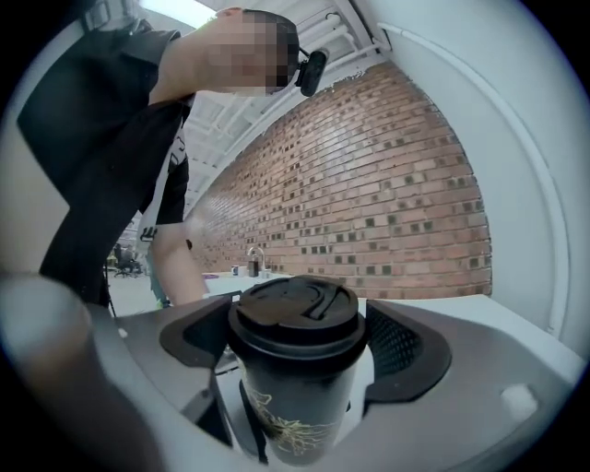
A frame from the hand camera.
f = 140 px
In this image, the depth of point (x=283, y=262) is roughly 102.2 centimetres.
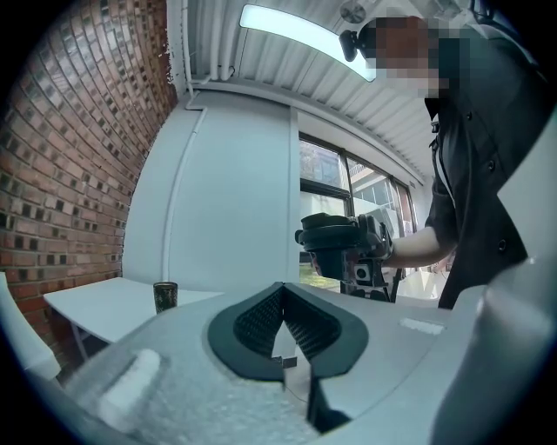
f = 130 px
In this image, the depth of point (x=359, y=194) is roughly 190.1 centimetres.
